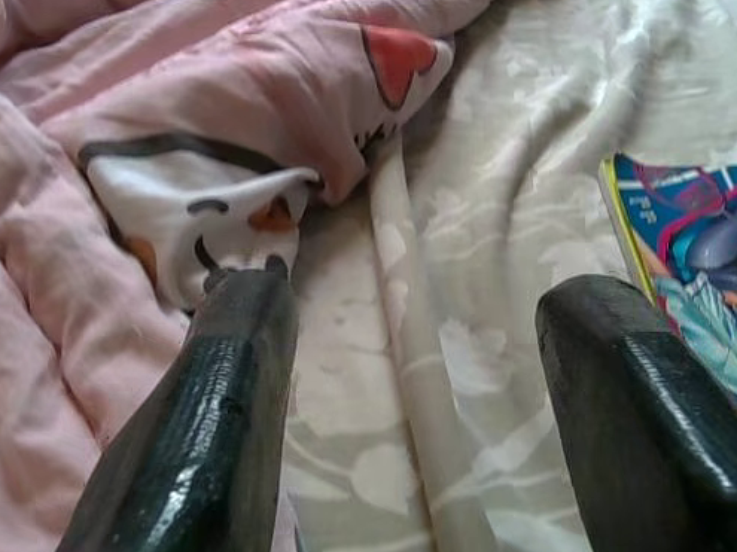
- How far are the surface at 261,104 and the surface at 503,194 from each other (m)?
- about 0.143 m
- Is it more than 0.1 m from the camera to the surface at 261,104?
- yes
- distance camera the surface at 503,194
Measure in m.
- about 0.338 m
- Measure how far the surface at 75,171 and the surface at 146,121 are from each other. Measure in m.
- about 0.039 m
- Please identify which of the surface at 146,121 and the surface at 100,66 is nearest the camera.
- the surface at 146,121
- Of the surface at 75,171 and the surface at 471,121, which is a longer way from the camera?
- the surface at 471,121
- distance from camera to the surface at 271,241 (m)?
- about 0.278 m
